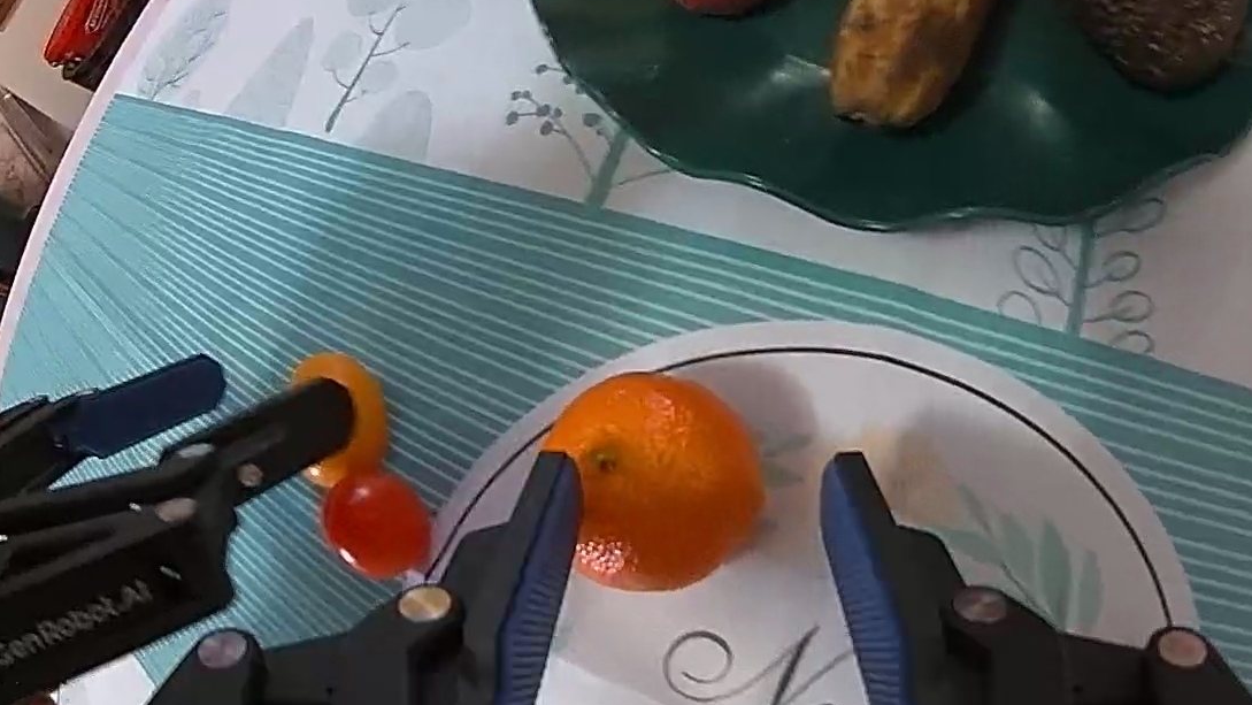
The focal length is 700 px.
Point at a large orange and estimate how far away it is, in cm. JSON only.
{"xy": [668, 462], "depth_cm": 12.6}
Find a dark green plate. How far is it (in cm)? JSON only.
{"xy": [1044, 136], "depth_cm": 15.0}
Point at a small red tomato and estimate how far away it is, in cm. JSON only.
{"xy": [374, 520], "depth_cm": 15.3}
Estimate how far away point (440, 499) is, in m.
0.17
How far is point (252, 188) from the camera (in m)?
0.24
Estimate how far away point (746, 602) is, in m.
0.15
